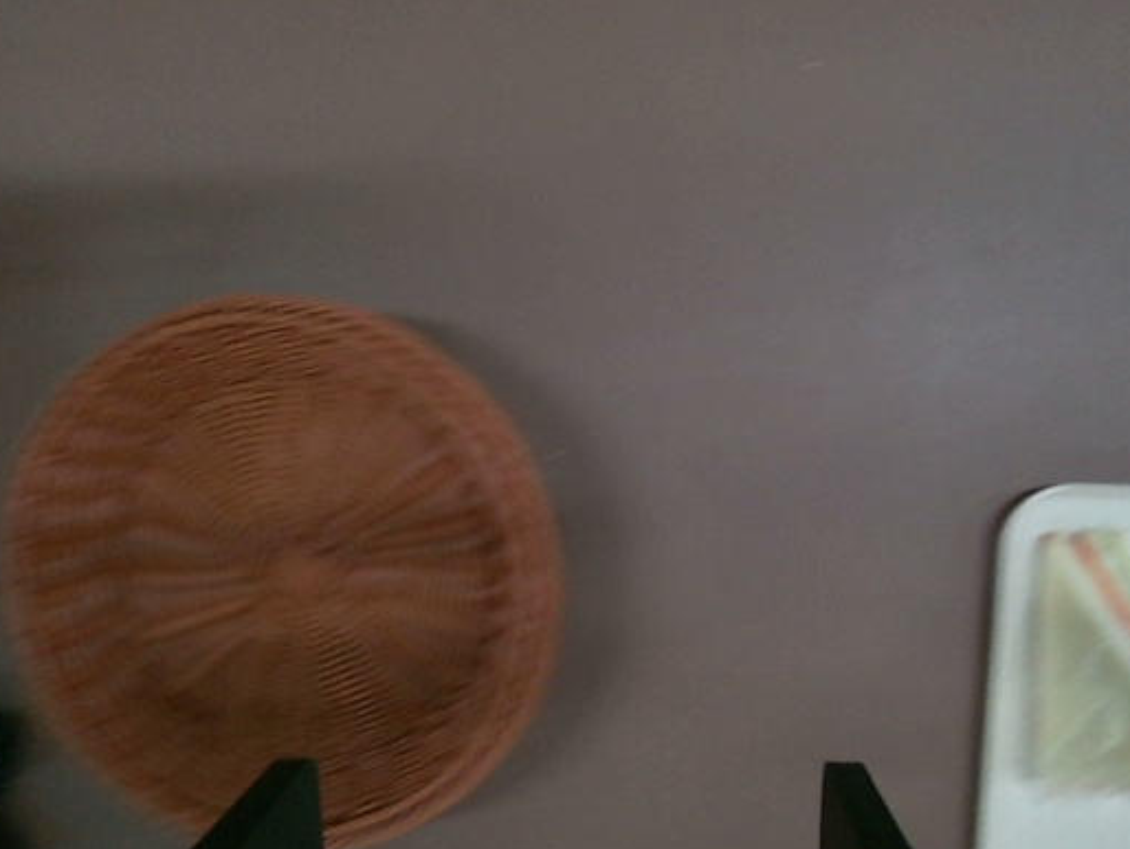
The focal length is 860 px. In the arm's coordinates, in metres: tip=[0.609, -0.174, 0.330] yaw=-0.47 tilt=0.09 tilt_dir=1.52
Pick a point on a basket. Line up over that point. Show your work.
Basket: at (284, 557)
Where the gripper would land: (637, 542)
Offset right in the picture ~ -0.198 m
Offset up in the picture ~ -0.005 m
Picture right, in the arm's axes = (cos(yaw), sin(yaw)) = (cos(-0.47), sin(-0.47)) = (0.892, -0.453)
Picture up, in the arm's axes = (-sin(yaw), cos(yaw)) = (0.453, 0.892)
Move = offset right * picture right + offset up * picture up = -0.198 * (0.892, -0.453) + (-0.005) * (0.453, 0.892) = (-0.179, 0.085) m
Goal = tip + move = (0.609, -0.174) + (-0.179, 0.085) = (0.430, -0.089) m
Length of the move = sqrt((-0.179)**2 + 0.085**2) = 0.198 m
Lined up before moving (within 0.02 m)? 0.198 >= 0.02, so no
